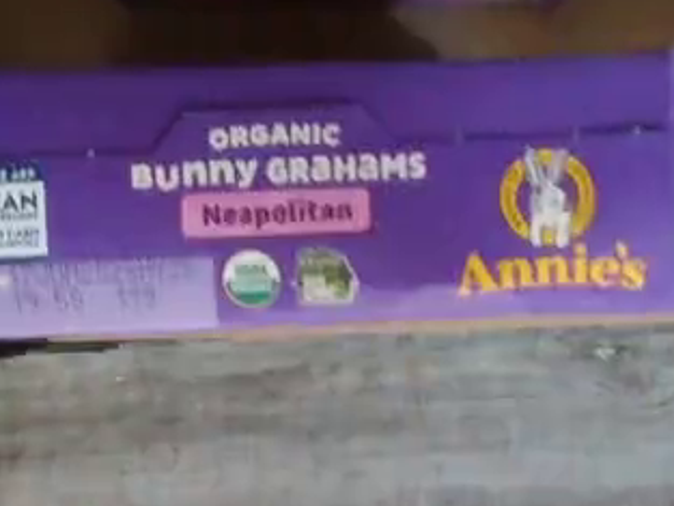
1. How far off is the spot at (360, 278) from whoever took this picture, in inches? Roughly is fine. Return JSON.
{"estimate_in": 9}
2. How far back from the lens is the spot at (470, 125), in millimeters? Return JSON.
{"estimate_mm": 215}
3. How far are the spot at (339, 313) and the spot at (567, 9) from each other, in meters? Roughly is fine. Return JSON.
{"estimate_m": 0.23}
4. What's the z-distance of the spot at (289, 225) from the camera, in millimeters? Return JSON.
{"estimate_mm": 216}
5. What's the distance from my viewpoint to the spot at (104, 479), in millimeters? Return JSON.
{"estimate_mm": 492}
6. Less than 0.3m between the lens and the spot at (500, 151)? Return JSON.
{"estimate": true}
